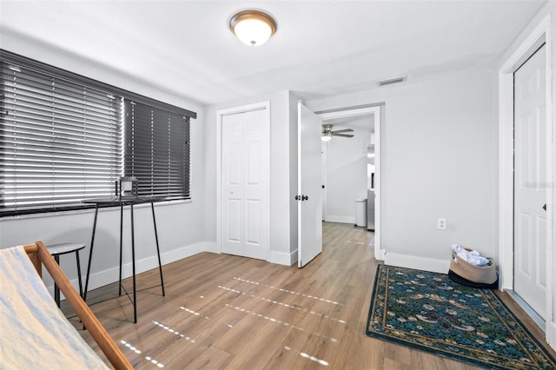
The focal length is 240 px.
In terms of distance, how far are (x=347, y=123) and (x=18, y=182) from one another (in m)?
5.15

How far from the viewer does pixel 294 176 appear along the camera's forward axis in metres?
3.31

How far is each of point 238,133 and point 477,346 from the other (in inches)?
131

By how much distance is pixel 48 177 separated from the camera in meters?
2.18

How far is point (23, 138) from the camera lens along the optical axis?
2029mm

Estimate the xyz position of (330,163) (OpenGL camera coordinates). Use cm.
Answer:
(146, 59, -667)

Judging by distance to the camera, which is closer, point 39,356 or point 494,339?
point 39,356

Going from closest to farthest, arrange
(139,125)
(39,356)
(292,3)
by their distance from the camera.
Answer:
(39,356) < (292,3) < (139,125)

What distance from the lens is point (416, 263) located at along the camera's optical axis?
2.96 meters

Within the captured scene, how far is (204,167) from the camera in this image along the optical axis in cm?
390

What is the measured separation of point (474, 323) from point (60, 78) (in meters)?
4.10

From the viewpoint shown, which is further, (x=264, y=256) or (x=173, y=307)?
(x=264, y=256)

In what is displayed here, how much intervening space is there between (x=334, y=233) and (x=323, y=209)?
156 cm

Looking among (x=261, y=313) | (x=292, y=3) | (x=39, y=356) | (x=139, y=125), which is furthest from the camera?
(x=139, y=125)

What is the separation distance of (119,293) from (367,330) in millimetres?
2287

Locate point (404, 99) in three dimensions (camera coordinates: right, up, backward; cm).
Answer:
(160, 109, -305)

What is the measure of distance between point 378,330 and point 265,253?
1840 millimetres

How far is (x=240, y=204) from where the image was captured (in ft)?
11.7

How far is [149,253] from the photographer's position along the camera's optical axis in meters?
3.03

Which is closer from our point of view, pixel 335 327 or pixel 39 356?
pixel 39 356

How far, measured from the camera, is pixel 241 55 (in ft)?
7.58

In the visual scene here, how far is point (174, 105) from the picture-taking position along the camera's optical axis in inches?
132

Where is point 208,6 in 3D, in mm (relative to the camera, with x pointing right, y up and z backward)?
(-484, 1236, -1665)
